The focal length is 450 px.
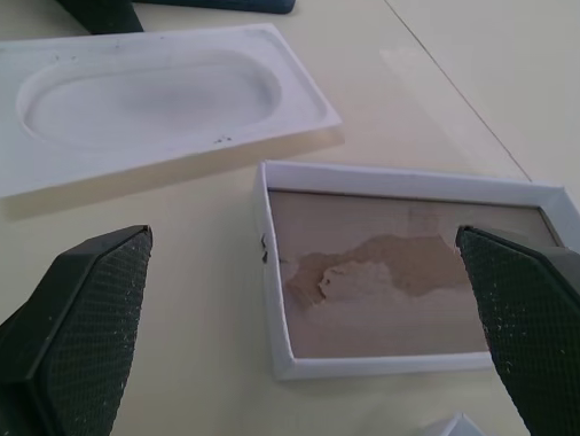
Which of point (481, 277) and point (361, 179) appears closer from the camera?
point (481, 277)

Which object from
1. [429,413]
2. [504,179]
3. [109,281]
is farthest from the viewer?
[504,179]

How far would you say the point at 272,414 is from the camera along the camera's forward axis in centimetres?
16.7

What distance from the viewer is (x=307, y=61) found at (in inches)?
11.75

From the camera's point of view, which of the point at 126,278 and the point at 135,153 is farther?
the point at 135,153

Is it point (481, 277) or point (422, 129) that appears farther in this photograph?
point (422, 129)

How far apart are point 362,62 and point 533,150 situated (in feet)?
0.428

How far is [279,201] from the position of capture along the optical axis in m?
0.222

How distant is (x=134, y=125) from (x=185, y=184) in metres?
0.044

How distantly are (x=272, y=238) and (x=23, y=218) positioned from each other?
10.4cm

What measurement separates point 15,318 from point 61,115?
183mm

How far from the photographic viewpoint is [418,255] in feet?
0.747

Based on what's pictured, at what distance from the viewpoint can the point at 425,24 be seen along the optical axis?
37.4 cm

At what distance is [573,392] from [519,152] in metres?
0.275

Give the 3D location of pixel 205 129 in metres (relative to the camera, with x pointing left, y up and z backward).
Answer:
(0.045, 0.047, -0.239)

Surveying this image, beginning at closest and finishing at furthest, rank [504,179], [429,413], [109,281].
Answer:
[109,281] < [429,413] < [504,179]

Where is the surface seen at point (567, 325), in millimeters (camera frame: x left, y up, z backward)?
(-41, -16, -68)

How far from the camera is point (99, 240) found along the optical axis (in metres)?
0.086

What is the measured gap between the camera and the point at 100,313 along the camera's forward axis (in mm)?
71

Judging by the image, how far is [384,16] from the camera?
0.364 metres

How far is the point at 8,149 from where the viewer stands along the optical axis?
0.642 ft

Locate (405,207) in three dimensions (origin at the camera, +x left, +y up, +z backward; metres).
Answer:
(-0.061, 0.006, -0.244)

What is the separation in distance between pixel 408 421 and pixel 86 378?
0.147 meters
